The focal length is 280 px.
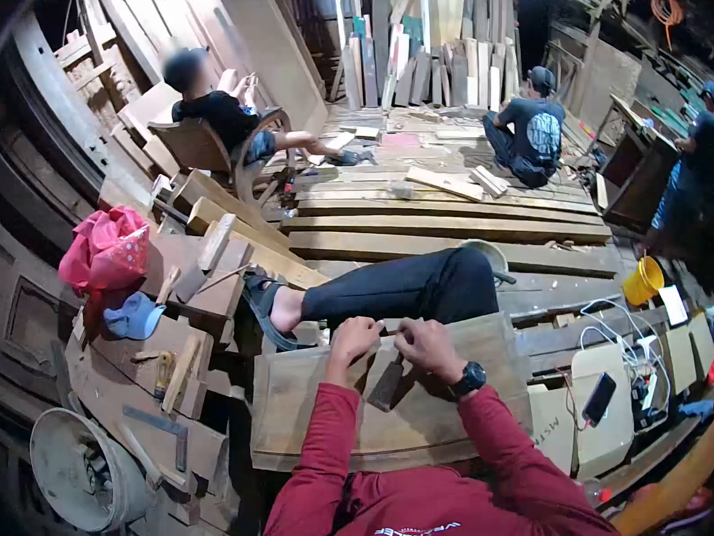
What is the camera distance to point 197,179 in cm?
113.5

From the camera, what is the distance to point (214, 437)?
0.454 meters

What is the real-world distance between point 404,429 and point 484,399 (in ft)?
0.544

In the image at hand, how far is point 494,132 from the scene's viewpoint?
1.791 m

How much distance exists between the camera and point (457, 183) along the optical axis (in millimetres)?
1697

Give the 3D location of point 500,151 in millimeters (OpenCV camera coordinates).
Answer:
(1147, -932, 1869)

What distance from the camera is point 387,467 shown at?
426 millimetres

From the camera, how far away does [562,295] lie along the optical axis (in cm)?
134.8

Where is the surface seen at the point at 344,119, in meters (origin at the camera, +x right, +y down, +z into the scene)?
(-0.141, -1.618, 2.714)

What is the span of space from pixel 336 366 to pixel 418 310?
210 mm

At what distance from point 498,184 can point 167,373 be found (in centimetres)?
203.3

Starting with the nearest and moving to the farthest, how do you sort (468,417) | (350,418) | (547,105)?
1. (468,417)
2. (350,418)
3. (547,105)

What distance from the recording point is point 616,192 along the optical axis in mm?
1679

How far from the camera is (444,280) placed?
571 millimetres

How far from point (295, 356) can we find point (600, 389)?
845 millimetres

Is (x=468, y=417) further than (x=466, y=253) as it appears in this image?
No

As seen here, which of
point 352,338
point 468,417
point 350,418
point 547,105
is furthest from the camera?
point 547,105

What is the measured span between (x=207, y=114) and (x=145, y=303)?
85.2cm

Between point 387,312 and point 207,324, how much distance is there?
499mm

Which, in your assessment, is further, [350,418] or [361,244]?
[361,244]

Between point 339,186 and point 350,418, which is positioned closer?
point 350,418

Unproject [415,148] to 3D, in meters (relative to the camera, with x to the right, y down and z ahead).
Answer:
(0.504, -1.029, 2.202)

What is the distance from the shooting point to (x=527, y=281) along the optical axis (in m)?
1.481
